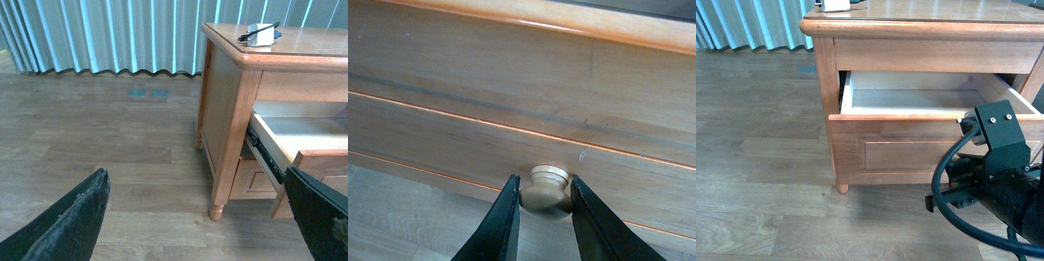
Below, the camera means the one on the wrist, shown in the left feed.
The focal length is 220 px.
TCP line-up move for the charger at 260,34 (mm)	right 146 and up 29
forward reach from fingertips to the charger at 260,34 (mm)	347
